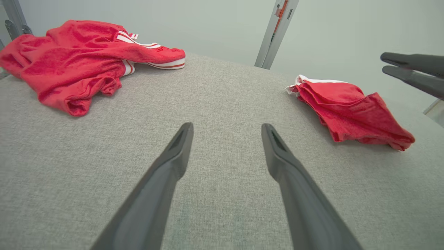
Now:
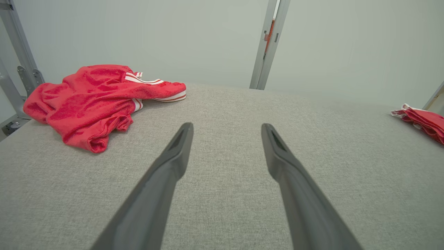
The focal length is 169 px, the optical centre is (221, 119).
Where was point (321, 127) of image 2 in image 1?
hidden
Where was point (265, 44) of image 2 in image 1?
[277, 20]
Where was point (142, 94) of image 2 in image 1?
[134, 56]
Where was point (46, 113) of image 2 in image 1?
[22, 67]
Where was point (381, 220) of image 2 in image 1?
[385, 218]
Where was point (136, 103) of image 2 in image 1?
[127, 66]
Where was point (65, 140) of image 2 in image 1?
[41, 99]
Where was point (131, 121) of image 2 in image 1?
[119, 85]
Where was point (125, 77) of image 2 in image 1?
[117, 37]
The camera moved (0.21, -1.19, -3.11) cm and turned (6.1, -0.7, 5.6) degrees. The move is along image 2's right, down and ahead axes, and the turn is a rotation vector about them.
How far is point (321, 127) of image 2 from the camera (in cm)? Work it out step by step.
Same point in image 1: hidden, so can't triangulate
Depth ≈ 33.9 cm
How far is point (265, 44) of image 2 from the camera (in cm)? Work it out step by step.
Same point in image 1: (277, 20)
Lens distortion: small
With the camera's turn undone = (277, 20) rotated by (-6.1, 0.7, -5.6) degrees = (268, 38)
Parallax in y = 38 - 44 = -6 px, too small to triangulate
Depth ≈ 70.7 cm
